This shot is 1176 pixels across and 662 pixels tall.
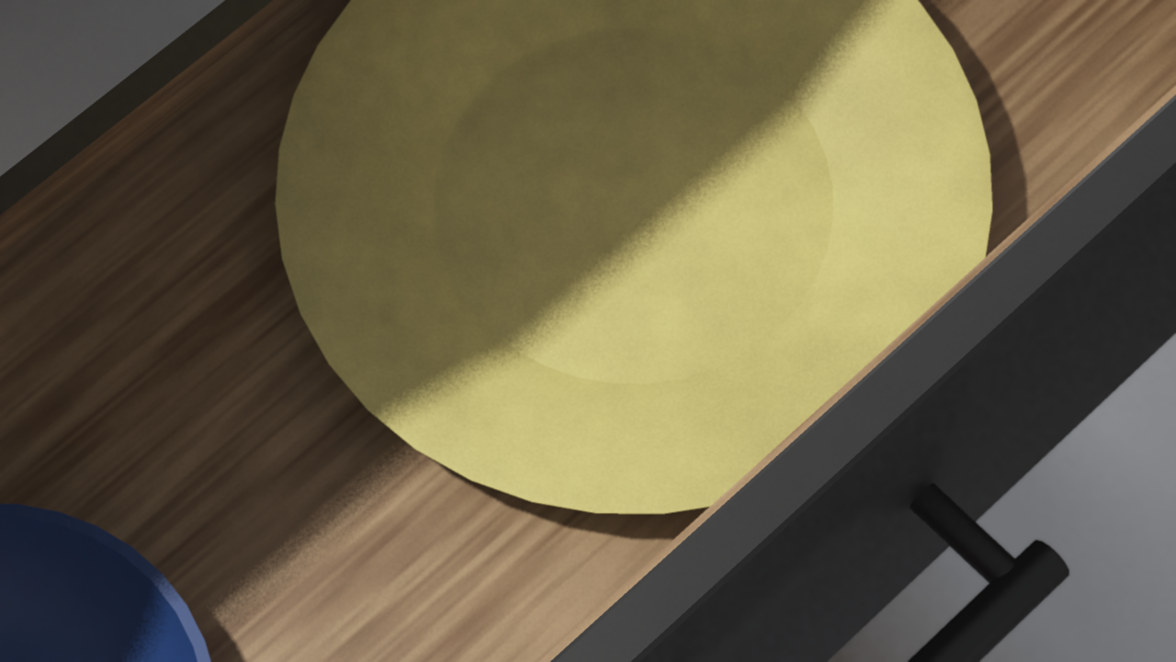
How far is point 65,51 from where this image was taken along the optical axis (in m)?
0.580

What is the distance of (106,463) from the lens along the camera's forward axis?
27.75 inches

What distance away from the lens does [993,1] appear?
0.757 m

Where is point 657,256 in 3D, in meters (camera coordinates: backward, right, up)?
(-0.722, 0.018, 0.019)

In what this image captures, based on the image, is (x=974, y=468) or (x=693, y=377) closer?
(x=974, y=468)

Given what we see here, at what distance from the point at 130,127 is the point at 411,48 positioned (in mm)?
76

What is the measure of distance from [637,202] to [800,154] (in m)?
0.045

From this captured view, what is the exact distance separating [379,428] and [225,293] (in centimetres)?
5.6

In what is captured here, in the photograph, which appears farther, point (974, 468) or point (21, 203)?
point (21, 203)

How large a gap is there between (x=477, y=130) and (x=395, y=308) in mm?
59

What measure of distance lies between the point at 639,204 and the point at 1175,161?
0.183m

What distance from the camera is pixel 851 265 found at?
2.351 feet

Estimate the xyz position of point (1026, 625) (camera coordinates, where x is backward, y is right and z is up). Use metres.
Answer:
(-1.023, 0.161, -0.108)

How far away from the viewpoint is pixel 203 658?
2.163 ft

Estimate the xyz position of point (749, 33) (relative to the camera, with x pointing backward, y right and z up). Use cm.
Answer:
(-74.6, 4.3, 7.9)

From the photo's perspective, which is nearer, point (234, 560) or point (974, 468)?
point (974, 468)

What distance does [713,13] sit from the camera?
2.456 ft

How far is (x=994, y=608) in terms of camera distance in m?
0.608

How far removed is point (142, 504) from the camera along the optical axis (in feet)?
2.297

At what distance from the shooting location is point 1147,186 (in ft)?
1.901

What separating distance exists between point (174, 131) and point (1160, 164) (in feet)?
0.924
